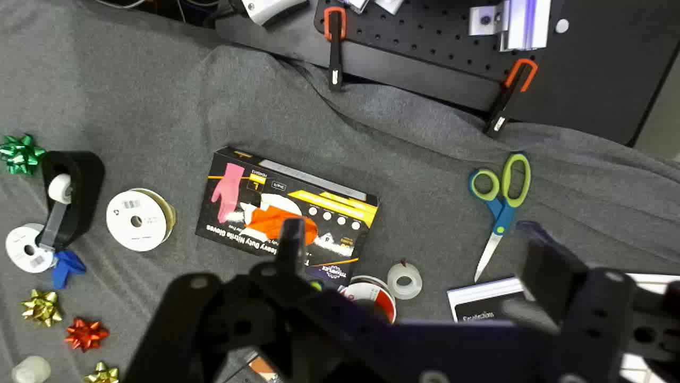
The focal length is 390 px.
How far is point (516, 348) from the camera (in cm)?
8.8
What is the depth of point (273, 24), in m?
0.562
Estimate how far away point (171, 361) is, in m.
0.080
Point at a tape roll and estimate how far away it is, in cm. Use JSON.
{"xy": [394, 282], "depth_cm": 61.5}
